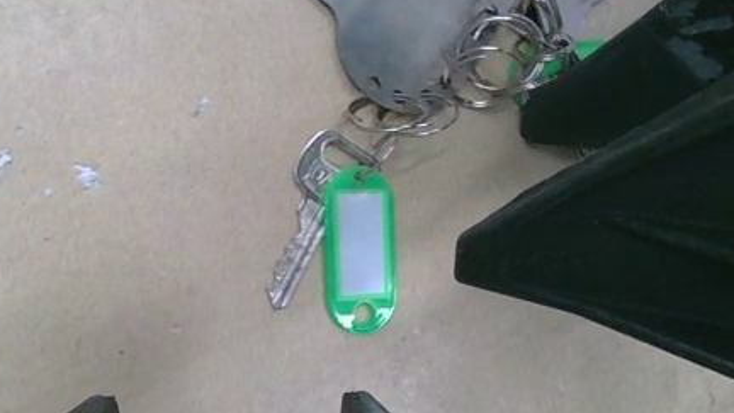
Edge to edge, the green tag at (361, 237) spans 2.1 centimetres.
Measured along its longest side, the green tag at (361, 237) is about 4.9 centimetres.
